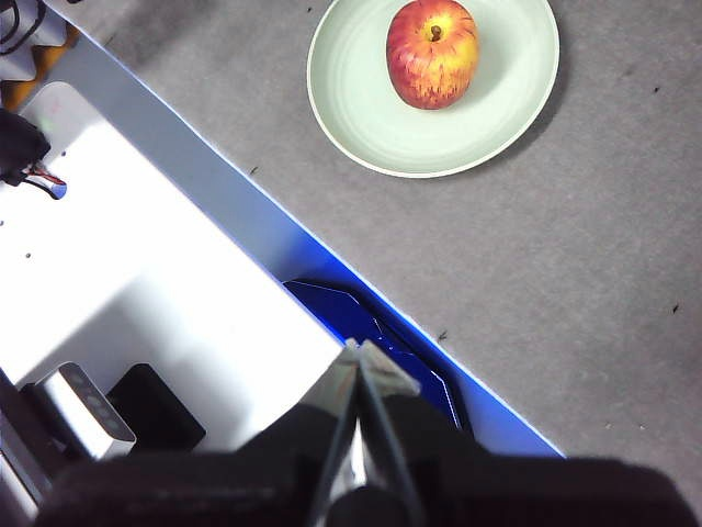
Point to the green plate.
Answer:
(373, 120)

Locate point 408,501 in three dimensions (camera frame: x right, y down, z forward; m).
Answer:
(0.007, 0.036, 0.075)

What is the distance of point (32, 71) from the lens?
5.114 ft

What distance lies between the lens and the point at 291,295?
1.369 feet

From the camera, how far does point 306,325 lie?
1.333 ft

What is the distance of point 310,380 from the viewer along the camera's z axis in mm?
397

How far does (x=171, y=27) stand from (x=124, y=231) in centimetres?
20.8

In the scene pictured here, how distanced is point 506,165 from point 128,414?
37.3 centimetres

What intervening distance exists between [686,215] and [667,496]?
37.0 cm

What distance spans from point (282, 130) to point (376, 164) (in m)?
0.10

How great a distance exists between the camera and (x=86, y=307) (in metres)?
0.46

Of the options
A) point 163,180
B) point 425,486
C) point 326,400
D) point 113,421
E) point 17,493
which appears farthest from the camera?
point 163,180

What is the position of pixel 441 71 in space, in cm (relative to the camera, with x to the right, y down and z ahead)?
(5.9, -13.7, 35.7)

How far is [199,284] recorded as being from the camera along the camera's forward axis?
0.43 meters

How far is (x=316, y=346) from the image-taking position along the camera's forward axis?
40.1 cm

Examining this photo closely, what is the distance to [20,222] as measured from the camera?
492 millimetres

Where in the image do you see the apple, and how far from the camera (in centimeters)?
[433, 51], 35.3 centimeters

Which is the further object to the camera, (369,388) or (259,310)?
(259,310)

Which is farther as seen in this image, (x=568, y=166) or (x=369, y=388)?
(x=568, y=166)
